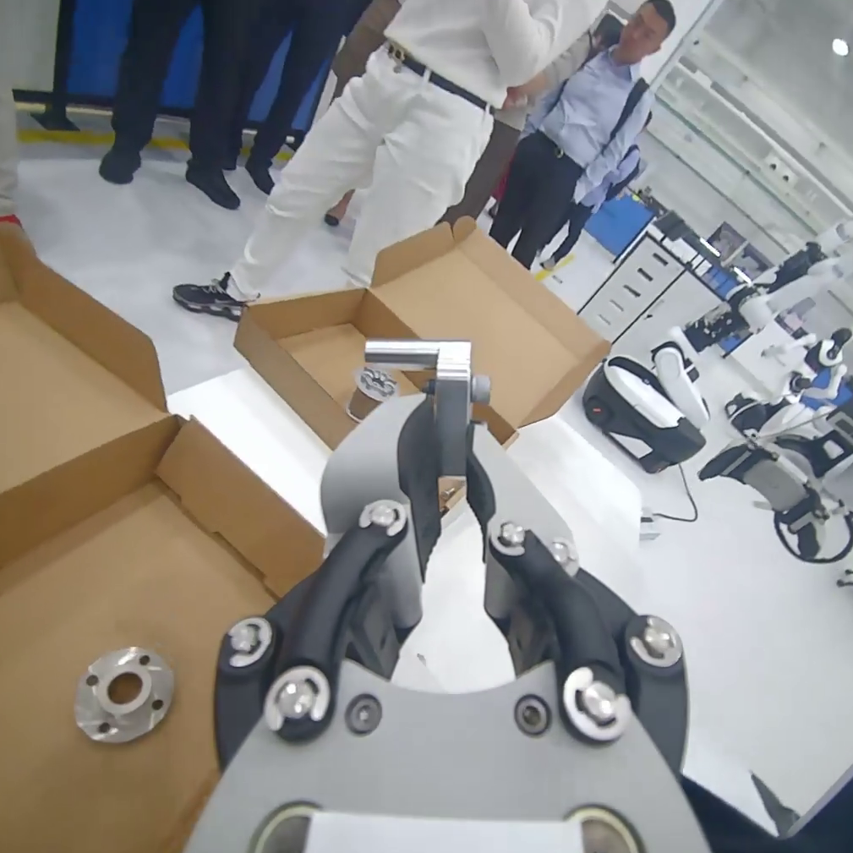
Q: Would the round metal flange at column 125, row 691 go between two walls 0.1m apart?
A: yes
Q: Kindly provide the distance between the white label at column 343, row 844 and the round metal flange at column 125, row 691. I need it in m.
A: about 0.297m
